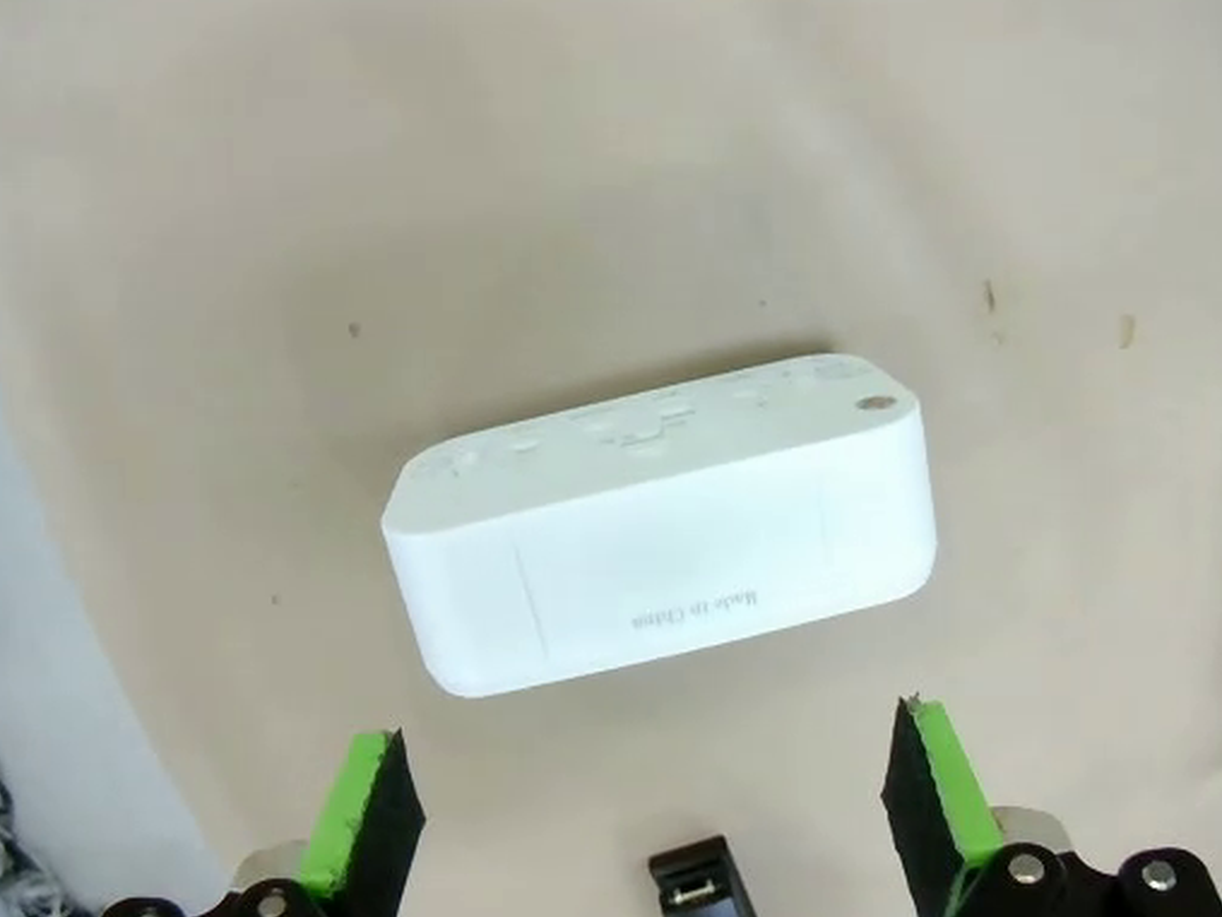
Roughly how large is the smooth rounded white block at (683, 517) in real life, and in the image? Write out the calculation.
Real size ≈ 12.9 cm
Edge pixels: (400, 585), (926, 460)
Apparent size = sqrt((926 - 400)^2 + (585 - 460)^2) = 541 px
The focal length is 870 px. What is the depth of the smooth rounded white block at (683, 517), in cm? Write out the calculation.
Distance from the camera = focal length * real size / apparent size = 870 * 12.9 / 541 = 20.7 cm
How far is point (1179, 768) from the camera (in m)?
0.332
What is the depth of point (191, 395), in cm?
25.4
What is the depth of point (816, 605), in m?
0.205
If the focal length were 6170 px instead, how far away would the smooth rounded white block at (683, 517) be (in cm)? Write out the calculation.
Distance from the camera = focal length * real size / apparent size = 6170 * 12.9 / 541 = 147.1 cm
